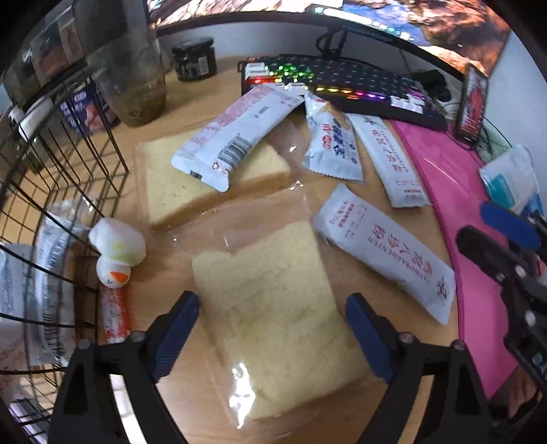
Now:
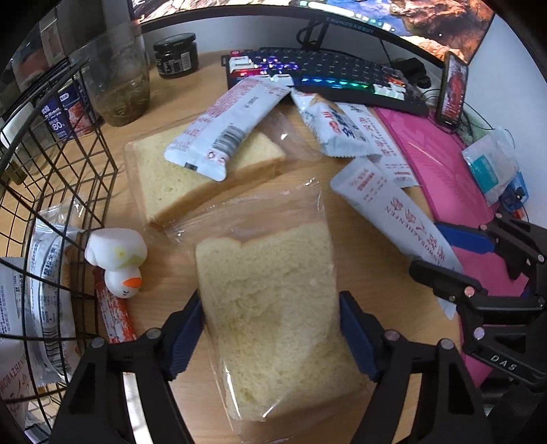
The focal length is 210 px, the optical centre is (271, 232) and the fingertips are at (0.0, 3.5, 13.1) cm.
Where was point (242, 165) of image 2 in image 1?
[246, 176]
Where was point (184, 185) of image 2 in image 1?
[187, 192]
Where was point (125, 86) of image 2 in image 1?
[141, 88]
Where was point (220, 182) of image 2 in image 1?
[222, 192]
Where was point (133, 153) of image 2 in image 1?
[142, 156]
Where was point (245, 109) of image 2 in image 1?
[254, 119]
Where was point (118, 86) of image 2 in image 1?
[134, 88]
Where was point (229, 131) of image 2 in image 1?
[235, 142]
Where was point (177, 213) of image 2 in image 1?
[179, 219]
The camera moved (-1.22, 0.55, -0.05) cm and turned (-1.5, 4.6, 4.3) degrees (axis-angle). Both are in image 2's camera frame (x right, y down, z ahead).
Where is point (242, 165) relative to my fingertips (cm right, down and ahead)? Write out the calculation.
In image 1: (246, 176)
Lens distortion: small
Corrected for the turn = (246, 176) rotated by (1.5, -4.6, -4.3) degrees = (224, 172)
Shift in x = 224 - 242 = -18 px
Pixels from centre = 224 - 271 = -47 px
Depth = (focal length * move right - pixels from centre * move ahead) / shift = (210 * (-1.22) - (-47) * (-0.05)) / (-18) = (-256.2 - 2.35) / (-18) = -258.55 / (-18) = 14.4 cm
Right of the camera ~ -2.0 cm
Down from the camera ~ -4.8 cm
Offset = (right, down, depth) - fingertips = (-2.0, -4.8, 14.4) - (0.0, 3.5, 13.1) = (-2.0, -8.3, 1.3) cm
Would the fingertips close on that exact spot? no
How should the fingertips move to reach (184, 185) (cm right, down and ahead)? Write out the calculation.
In image 1: (187, 192)
Lens distortion: small
Corrected for the turn = (187, 192) rotated by (1.5, -4.6, -4.3) degrees = (163, 192)
Shift in x = 163 - 184 = -21 px
Pixels from centre = 163 - 271 = -108 px
Depth = (focal length * move right - pixels from centre * move ahead) / shift = (210 * (-1.22) - (-108) * (-0.05)) / (-21) = (-256.2 - 5.4) / (-21) = -261.6 / (-21) = 12.5 cm
Right of the camera ~ -5.6 cm
Down from the camera ~ -3.0 cm
Offset = (right, down, depth) - fingertips = (-5.6, -3.0, 12.5) - (0.0, 3.5, 13.1) = (-5.6, -6.5, -0.6) cm
Would the fingertips close on that exact spot? no
